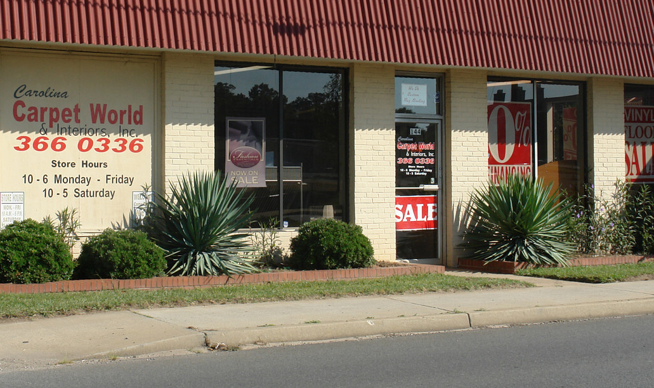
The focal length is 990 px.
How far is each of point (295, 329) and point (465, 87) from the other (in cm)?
793

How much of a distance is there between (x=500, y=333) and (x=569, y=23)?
8.36 meters

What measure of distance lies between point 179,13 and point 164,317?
4883mm

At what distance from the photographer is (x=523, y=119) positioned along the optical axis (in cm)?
1796

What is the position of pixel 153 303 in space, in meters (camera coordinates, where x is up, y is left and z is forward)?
(-1.26, 1.99, 11.42)

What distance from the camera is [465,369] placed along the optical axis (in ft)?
28.2

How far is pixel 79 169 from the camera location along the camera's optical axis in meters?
13.8

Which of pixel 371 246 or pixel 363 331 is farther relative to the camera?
pixel 371 246

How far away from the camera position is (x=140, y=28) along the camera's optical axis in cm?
1328

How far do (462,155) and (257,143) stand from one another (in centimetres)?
391

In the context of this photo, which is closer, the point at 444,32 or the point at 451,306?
the point at 451,306

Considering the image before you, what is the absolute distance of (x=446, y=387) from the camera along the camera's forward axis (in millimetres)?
7835

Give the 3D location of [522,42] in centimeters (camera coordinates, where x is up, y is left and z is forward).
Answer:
(257, -330, 1688)

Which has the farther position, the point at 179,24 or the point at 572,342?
the point at 179,24

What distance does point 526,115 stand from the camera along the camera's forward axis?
1798 cm

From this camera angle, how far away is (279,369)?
8.62 meters

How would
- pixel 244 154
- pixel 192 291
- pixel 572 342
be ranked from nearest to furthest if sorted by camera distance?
pixel 572 342 < pixel 192 291 < pixel 244 154

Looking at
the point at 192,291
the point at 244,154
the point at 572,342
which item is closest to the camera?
the point at 572,342

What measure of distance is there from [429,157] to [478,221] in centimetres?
139

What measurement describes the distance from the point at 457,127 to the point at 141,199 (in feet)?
18.7

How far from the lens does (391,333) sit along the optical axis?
35.3 ft

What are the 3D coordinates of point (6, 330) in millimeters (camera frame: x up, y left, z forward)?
(-1361, 3203, 9865)

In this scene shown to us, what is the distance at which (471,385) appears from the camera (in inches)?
313
